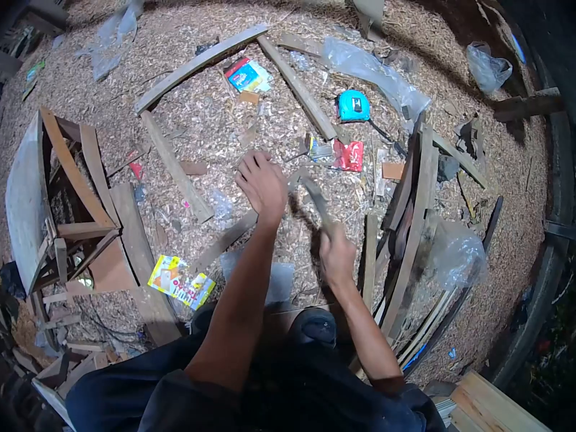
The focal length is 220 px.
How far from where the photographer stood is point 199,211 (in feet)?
1.395

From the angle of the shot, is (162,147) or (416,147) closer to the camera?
(162,147)

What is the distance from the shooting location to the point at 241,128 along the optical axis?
0.440m

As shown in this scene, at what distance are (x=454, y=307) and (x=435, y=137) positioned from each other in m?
0.577

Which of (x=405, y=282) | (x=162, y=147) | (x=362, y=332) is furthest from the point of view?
(x=405, y=282)

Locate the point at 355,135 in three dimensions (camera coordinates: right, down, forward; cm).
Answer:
(15.8, -18.8, 47.5)

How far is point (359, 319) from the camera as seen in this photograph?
0.368m

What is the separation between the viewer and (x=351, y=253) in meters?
0.393

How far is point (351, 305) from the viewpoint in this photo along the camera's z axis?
0.384 m

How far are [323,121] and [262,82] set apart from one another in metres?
0.166

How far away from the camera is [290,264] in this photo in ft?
1.642

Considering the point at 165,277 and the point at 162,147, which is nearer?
the point at 162,147

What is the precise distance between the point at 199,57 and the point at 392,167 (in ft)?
1.717

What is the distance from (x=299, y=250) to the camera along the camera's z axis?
19.76 inches

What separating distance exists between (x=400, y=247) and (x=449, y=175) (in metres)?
0.257

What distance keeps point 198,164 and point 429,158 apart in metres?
0.517

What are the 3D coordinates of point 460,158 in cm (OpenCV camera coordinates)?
(51.1, -17.1, 49.7)

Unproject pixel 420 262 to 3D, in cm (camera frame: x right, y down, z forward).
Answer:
(31.3, 11.0, 45.2)

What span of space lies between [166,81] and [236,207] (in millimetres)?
334

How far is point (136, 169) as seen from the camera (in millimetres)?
433

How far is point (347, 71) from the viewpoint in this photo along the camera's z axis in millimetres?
447

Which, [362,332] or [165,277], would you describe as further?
[165,277]

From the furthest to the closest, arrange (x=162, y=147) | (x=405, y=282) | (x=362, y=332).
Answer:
1. (x=405, y=282)
2. (x=162, y=147)
3. (x=362, y=332)
